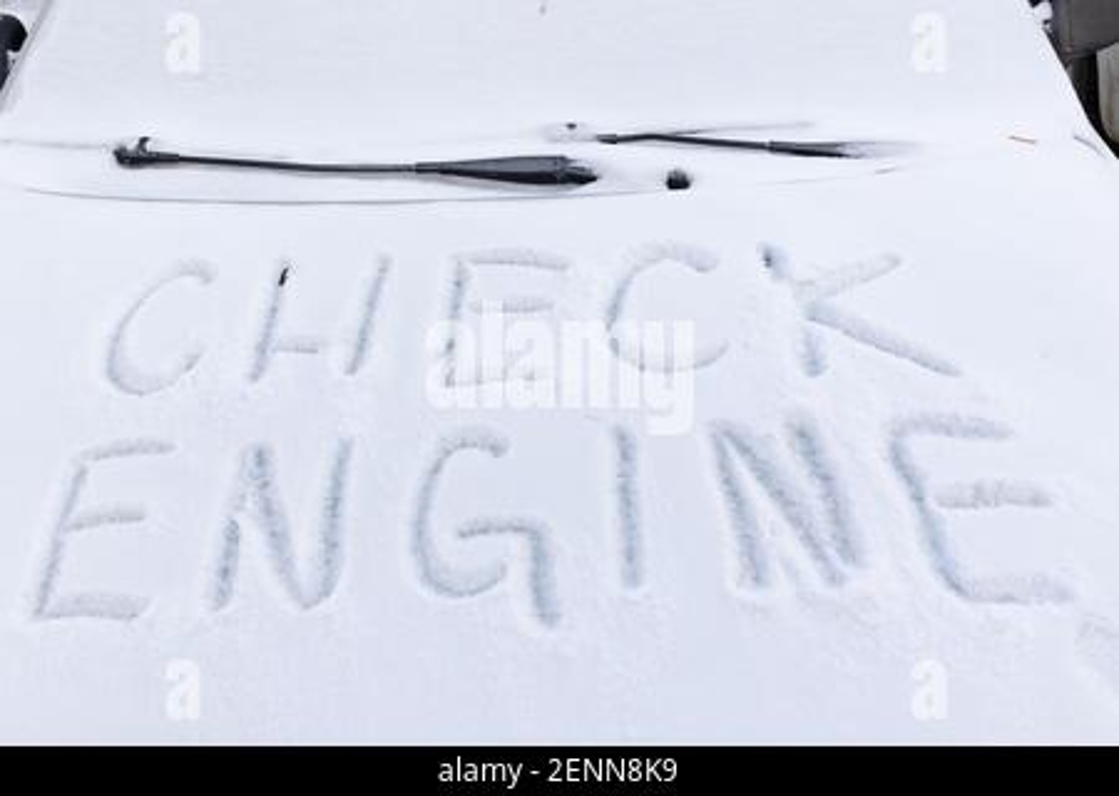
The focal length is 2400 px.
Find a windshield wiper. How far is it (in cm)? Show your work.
Location: (341, 167)
Edge pixels: (113, 152), (595, 172)
Size in the image = √((595 − 113)² + (172 − 152)²) = 482 px
Physical size ≈ 60.0 cm
Distance from the camera = focal length × physical size ÷ size in the image = 2400 × 60.0 ÷ 482 = 298.8 cm
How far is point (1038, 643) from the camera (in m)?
2.302
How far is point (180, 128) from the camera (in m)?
3.131
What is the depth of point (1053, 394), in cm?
256.4
